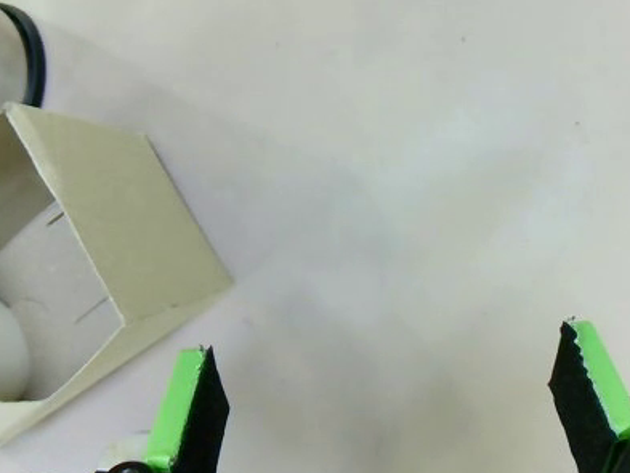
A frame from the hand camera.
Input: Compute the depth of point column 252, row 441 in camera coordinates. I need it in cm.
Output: 24.9 centimetres
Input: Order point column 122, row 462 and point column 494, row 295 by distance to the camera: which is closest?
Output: point column 122, row 462
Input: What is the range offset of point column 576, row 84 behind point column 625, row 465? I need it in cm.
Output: 13.9 centimetres
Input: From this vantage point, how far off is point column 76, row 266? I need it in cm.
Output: 26.7 centimetres
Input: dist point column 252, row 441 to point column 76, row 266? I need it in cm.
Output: 11.8 centimetres
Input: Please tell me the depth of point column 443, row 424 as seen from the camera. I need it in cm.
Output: 23.1 centimetres
